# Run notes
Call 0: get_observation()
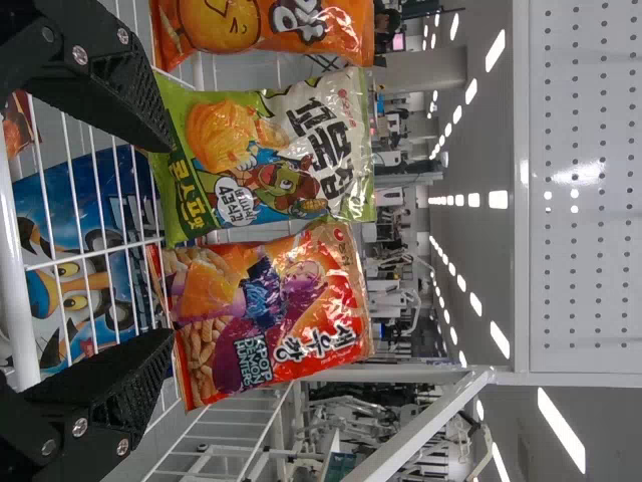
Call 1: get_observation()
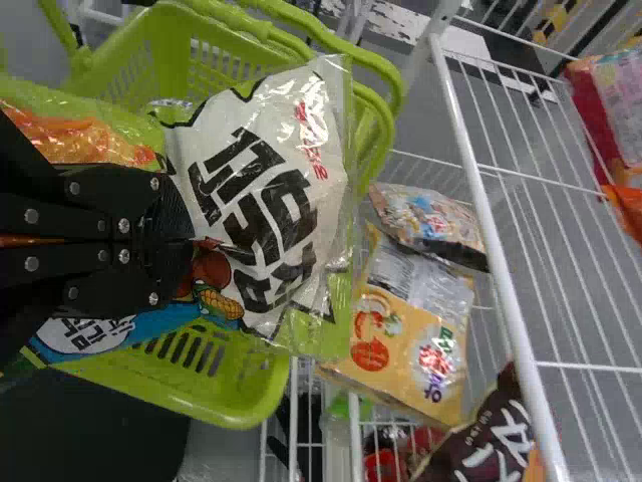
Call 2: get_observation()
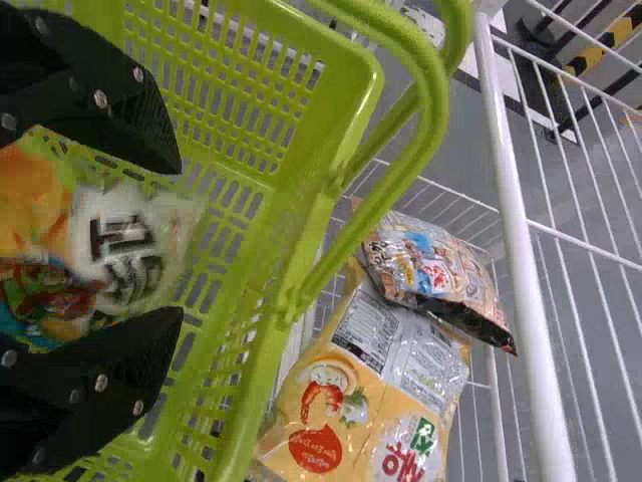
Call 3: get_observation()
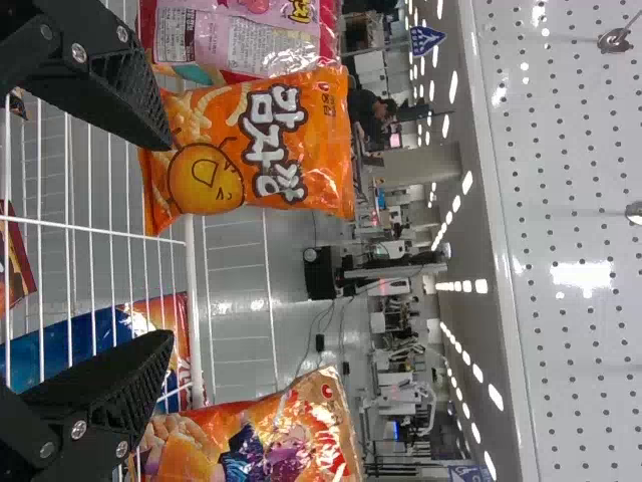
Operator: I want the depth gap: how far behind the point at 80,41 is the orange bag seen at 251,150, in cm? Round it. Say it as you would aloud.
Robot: Twenty-nine centimetres
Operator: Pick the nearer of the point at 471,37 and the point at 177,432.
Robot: The point at 177,432
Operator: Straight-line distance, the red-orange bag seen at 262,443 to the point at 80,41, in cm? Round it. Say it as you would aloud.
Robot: Thirty-seven centimetres
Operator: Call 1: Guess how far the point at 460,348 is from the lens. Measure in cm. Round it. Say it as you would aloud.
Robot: Forty-eight centimetres
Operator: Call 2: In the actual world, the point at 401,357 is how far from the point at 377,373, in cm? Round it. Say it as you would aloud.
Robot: Four centimetres
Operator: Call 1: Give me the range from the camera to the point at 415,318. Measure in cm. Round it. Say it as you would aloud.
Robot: Forty-eight centimetres
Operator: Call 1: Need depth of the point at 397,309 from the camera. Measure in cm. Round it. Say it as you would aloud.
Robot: Forty-seven centimetres
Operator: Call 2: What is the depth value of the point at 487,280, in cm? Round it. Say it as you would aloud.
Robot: Forty-four centimetres
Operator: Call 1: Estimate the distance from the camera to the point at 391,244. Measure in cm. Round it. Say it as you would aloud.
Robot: Fifty-three centimetres
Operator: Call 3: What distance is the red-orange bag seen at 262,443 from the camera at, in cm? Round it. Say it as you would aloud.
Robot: Thirty-seven centimetres
